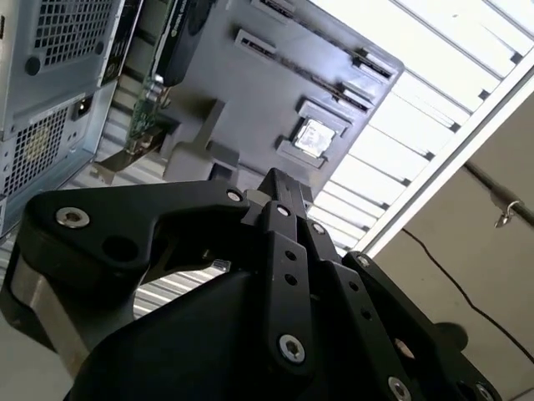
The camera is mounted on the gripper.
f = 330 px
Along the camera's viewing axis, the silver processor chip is 13.5in out.
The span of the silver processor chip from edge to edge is 1.4in.
